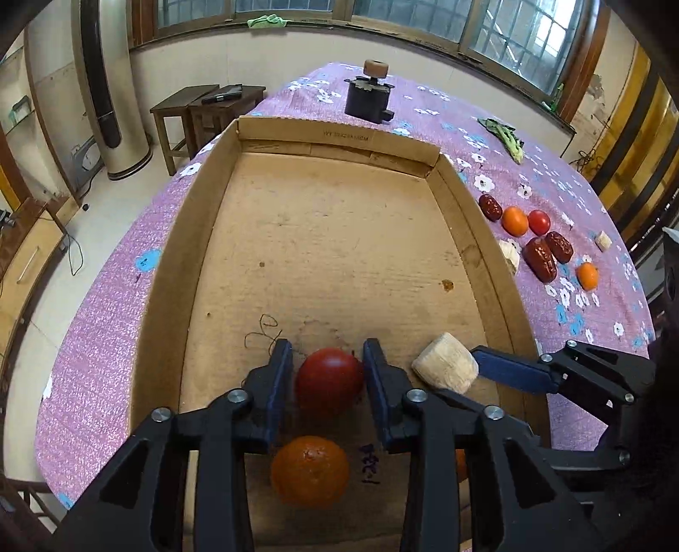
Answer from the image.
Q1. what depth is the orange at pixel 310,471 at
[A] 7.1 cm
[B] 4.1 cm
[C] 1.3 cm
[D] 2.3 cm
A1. [A]

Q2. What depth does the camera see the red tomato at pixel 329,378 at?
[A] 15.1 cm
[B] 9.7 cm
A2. [B]

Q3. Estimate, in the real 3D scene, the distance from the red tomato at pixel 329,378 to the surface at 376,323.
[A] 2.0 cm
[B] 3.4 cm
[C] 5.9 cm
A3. [C]

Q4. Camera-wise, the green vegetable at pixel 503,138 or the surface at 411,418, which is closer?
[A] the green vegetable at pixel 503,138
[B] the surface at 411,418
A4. [B]

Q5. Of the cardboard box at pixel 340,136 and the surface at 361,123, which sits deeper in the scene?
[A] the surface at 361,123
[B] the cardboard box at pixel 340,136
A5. [A]

